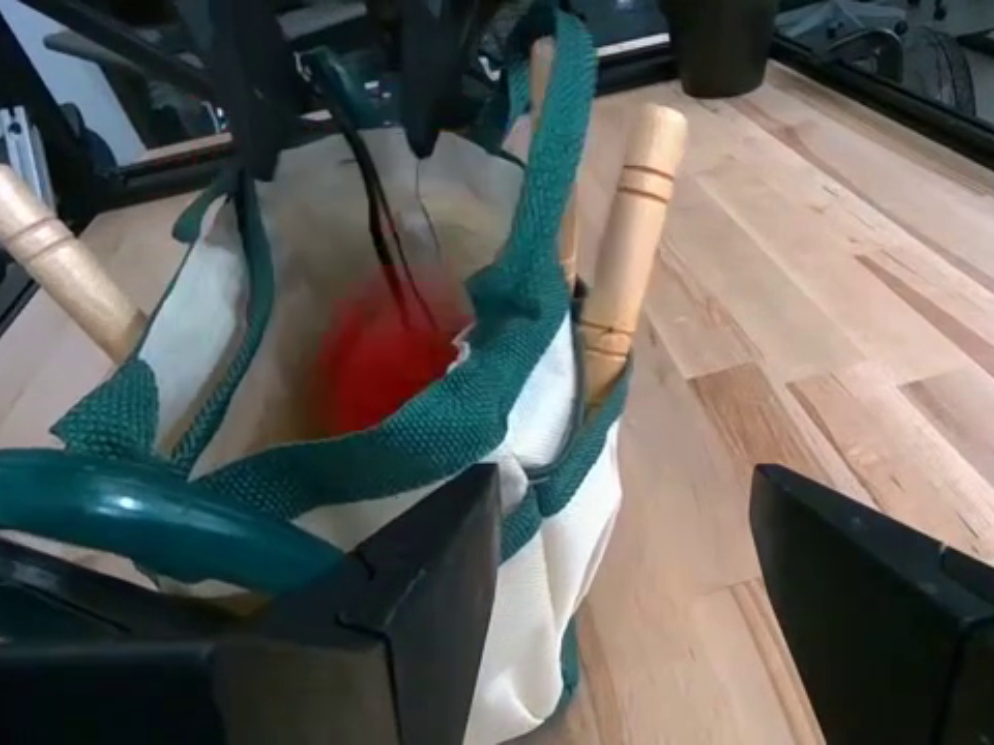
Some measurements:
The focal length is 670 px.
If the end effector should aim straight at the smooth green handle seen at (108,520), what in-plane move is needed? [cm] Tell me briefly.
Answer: It needs 8.7 centimeters left and 0.5 centimeters down.
